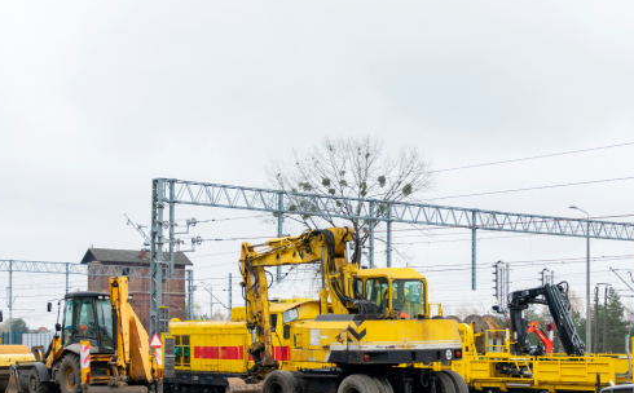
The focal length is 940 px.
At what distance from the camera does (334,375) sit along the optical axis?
1979 cm

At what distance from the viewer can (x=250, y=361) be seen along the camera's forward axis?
26.5 meters

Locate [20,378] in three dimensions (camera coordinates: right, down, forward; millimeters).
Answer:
(-8411, 5158, 27147)

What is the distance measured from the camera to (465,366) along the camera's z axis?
26.3 metres

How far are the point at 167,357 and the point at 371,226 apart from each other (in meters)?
22.2

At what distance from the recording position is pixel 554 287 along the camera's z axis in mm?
29211

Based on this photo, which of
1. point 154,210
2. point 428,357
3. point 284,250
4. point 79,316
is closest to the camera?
point 428,357

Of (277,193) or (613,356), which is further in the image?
(277,193)

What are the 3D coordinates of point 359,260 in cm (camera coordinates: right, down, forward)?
(98, 150, 2200)

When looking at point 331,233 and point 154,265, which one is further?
point 154,265

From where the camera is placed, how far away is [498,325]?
1605 inches

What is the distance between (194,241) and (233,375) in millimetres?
18847

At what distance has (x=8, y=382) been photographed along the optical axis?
29.4m

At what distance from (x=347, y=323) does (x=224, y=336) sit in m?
9.32

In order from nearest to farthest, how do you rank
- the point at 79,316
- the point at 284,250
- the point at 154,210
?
1. the point at 284,250
2. the point at 79,316
3. the point at 154,210

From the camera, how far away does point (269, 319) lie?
22950mm

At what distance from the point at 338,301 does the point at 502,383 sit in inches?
283

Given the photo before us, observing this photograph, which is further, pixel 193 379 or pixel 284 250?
pixel 193 379

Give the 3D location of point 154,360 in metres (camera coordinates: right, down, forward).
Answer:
(-4.45, 4.50, 26.11)

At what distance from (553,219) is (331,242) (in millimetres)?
34585

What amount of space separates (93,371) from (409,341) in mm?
10538

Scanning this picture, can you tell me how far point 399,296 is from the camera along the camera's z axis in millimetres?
20978

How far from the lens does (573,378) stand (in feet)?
79.8
